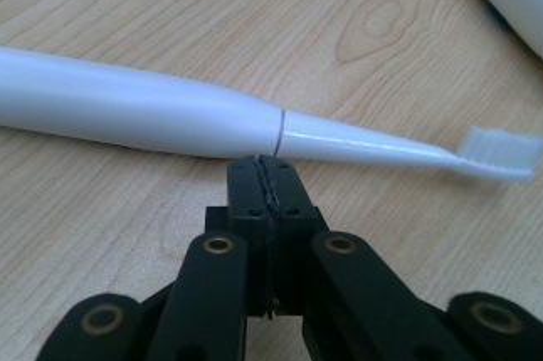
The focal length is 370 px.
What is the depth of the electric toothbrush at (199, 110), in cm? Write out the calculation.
True span: about 2.4 cm
Endpoints: (192, 156), (204, 83)
Span in the image = sqrt((204 - 192)^2 + (156 - 83)^2) = 74 px
Depth = focal length * true span / span in the image = 370 * 2.4 / 74 = 12.0 cm
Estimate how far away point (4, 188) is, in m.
0.118
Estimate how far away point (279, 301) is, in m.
0.079
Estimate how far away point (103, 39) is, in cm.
14.3
